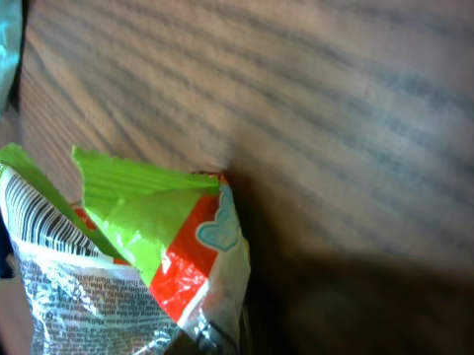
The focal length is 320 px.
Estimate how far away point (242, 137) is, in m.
0.09
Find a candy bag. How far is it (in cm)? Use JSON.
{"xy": [161, 211], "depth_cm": 6.8}
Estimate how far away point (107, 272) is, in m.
0.08
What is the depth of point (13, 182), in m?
0.08
